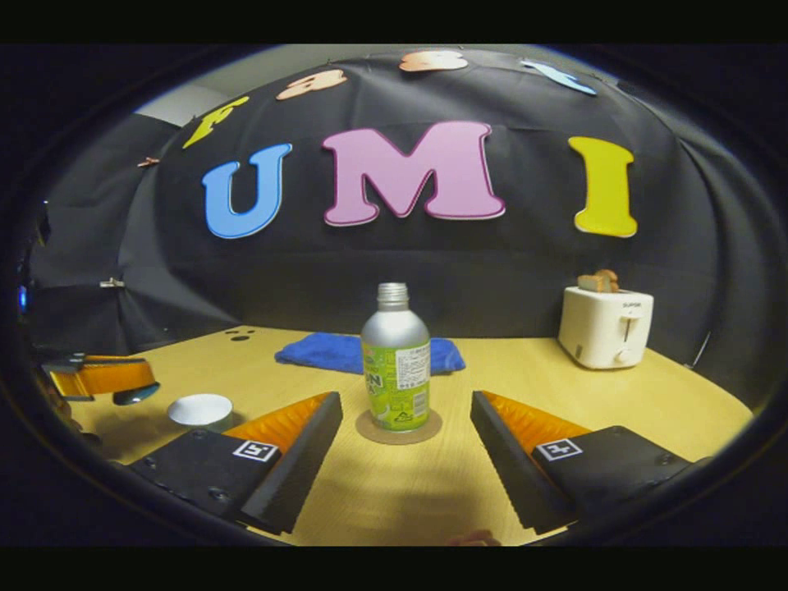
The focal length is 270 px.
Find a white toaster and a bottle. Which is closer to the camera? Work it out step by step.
White toaster: at (607, 318), depth ≈ 34.4 cm
Bottle: at (395, 335), depth ≈ 23.6 cm
Comparison: 23.6 < 34.4
Closer: bottle
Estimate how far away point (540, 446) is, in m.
0.08
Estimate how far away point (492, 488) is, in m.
0.18
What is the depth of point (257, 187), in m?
0.57
